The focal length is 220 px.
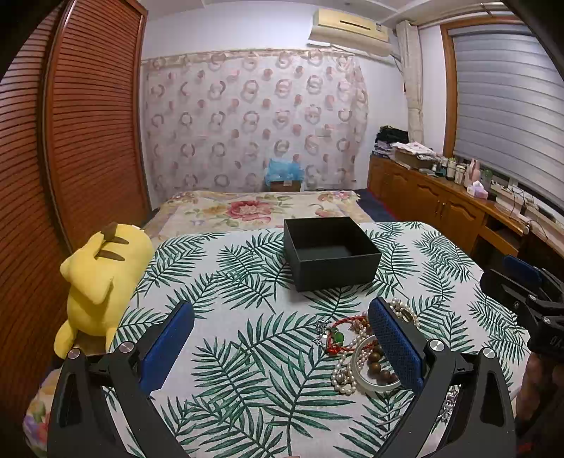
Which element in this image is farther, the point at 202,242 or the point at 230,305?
the point at 202,242

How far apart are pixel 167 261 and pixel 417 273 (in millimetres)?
460

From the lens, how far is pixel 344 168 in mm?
2177

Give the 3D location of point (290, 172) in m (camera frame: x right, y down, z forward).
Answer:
(0.089, -0.671, 2.088)

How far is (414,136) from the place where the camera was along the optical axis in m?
1.726

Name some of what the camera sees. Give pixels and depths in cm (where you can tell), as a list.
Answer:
- box [331, 253]
- yellow plush toy [102, 278]: 39.0 cm

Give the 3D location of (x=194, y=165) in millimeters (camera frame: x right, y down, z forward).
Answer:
(-883, -752, 1973)

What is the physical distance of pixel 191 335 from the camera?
23.3 cm

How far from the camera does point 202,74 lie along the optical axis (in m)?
1.524

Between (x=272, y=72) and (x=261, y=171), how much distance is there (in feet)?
3.438

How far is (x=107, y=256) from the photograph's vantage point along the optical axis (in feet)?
1.550

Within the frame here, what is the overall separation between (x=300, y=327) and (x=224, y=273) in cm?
15.5

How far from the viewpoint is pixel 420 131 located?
1.674 m

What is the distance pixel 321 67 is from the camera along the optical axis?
163.5 cm

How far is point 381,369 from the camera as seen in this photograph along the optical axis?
192mm

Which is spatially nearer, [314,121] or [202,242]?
[202,242]

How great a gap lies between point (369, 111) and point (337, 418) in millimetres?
2513

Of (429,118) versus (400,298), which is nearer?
(400,298)
